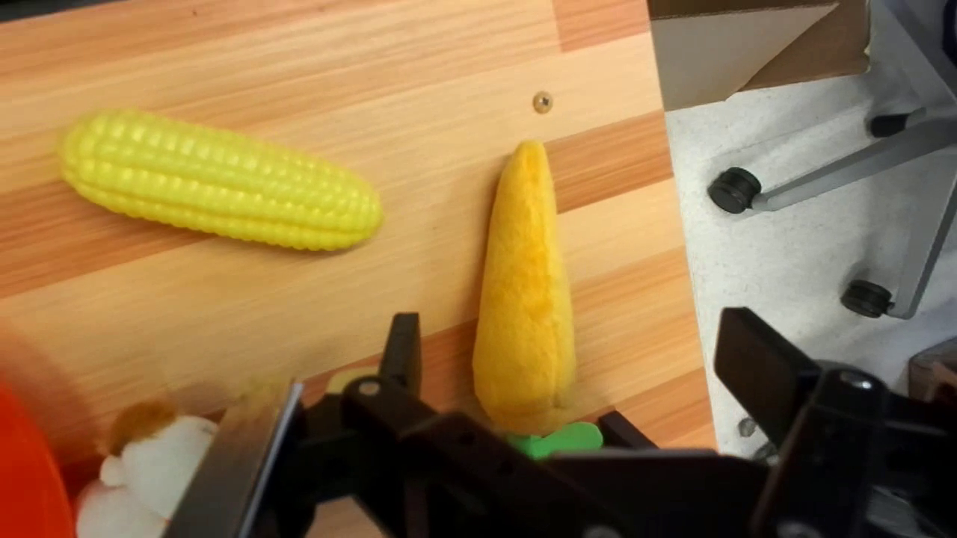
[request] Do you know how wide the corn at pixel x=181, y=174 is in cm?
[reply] 3.1 centimeters.
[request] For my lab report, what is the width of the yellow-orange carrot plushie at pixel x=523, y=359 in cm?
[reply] 3.1 centimeters.
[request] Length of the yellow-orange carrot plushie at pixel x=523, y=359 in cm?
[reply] 10.6 centimeters.
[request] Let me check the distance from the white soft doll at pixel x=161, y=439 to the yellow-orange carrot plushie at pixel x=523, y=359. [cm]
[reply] 11.6 centimeters.
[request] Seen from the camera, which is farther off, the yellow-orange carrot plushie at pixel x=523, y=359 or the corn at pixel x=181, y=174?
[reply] The yellow-orange carrot plushie.
